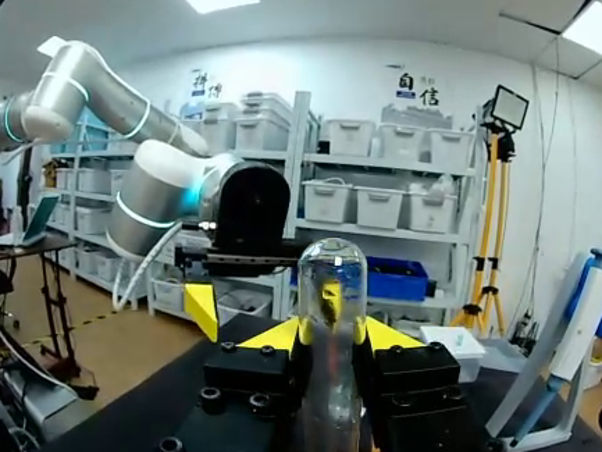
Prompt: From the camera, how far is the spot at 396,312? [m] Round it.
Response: 2.11 meters.

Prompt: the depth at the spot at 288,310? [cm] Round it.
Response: 191 centimeters.

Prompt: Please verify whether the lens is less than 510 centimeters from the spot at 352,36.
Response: Yes.

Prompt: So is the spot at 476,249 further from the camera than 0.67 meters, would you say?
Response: Yes.

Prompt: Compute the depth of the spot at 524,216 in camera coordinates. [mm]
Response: 1910 millimeters.

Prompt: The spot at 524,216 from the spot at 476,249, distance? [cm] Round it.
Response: 88 centimeters.

